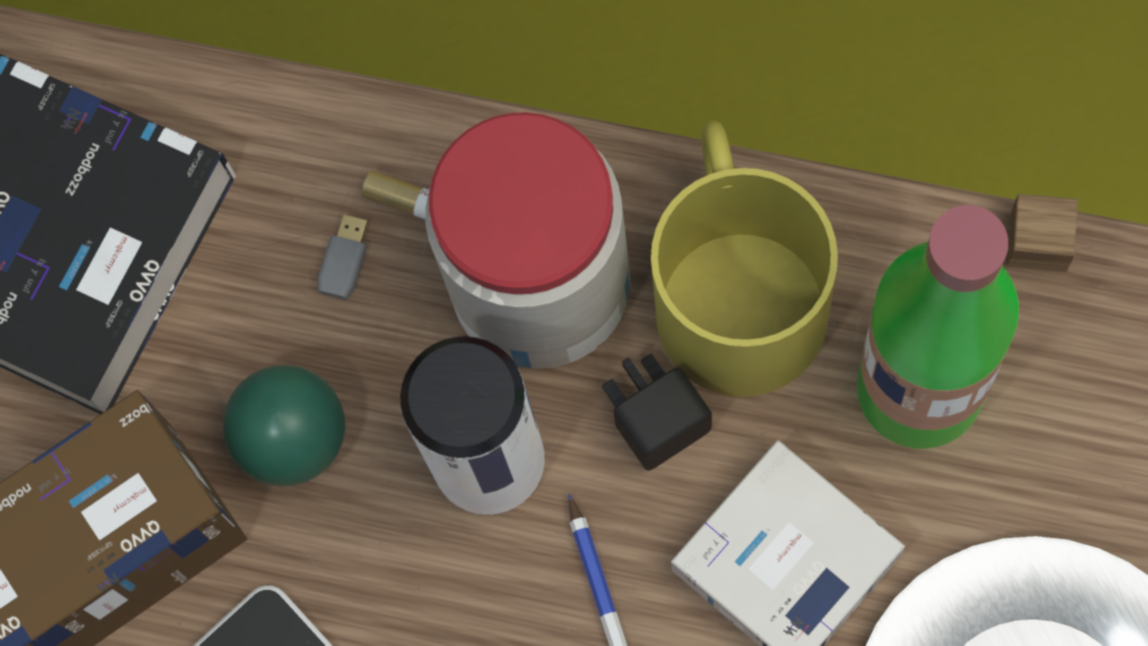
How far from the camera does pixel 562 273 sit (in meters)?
1.06

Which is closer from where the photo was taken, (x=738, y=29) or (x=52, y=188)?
(x=52, y=188)

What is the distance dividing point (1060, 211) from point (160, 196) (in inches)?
16.75

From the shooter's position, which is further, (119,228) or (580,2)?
(580,2)

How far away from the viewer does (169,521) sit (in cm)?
110.0

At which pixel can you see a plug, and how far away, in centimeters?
(658, 413), 113.3 centimeters

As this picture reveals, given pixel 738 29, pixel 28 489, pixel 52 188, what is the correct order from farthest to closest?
pixel 738 29, pixel 52 188, pixel 28 489

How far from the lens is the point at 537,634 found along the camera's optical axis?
1.15 meters

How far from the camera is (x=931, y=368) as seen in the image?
40.39 inches

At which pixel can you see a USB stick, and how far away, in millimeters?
[343,259], 1193 millimeters

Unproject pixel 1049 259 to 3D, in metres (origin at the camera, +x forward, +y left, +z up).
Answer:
(1.164, -0.224, 0.030)

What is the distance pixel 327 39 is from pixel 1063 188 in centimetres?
60.2

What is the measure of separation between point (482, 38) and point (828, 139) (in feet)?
0.96

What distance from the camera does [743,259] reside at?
46.75 inches

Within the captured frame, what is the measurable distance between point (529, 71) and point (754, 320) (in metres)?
0.85

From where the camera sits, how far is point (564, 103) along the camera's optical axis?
1.99 meters

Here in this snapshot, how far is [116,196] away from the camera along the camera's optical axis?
118.0 cm

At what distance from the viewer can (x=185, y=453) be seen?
114.1 cm

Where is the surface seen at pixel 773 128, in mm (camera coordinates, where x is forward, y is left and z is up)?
(1975, -159, 155)
